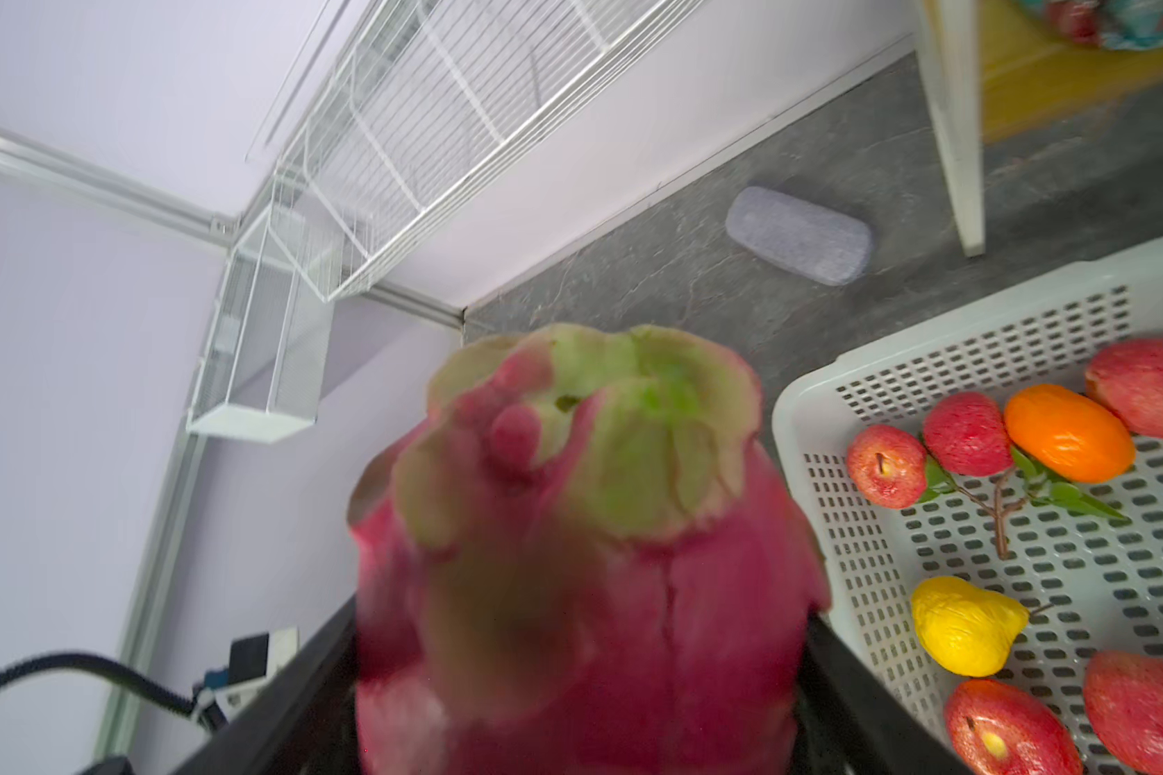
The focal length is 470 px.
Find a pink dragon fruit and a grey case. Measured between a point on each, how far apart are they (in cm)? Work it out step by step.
Pink dragon fruit: at (582, 555), depth ≈ 6.2 cm
Grey case: at (797, 234), depth ≈ 47.2 cm
Offset across the image ≈ 26.2 cm
Depth offset = 47.2 - 6.2 = 41.0 cm
Straight-line distance = √(offset across the image² + depth offset²) = √(26.2² + 41.0²) = 48.7 cm
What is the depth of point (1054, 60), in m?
0.260
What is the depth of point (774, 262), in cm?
50.4
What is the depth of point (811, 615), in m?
0.073
